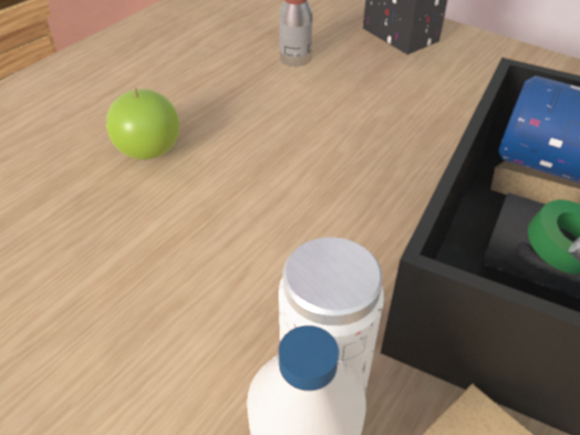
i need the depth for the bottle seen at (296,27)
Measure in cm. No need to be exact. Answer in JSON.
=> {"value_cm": 75}
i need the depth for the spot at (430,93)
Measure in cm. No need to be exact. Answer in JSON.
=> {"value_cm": 74}
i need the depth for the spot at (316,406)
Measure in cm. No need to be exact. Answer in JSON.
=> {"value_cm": 29}
